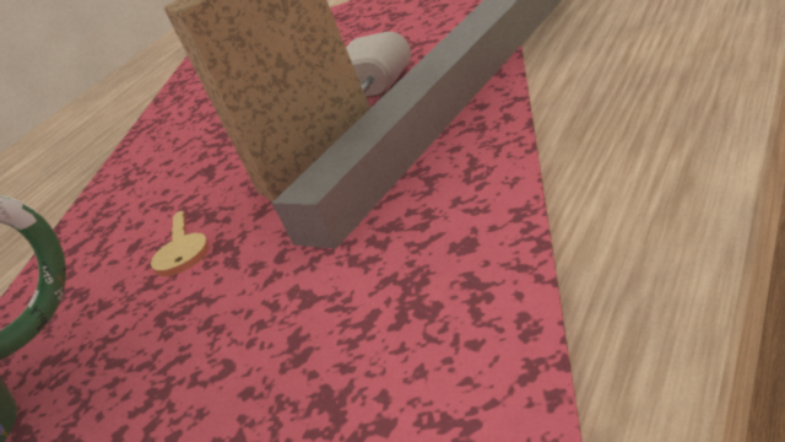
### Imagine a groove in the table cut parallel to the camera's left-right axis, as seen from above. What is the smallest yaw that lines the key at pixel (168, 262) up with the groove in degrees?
67

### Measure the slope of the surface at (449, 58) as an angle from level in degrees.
1

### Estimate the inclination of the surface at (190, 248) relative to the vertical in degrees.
89

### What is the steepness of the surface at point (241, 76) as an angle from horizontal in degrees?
90

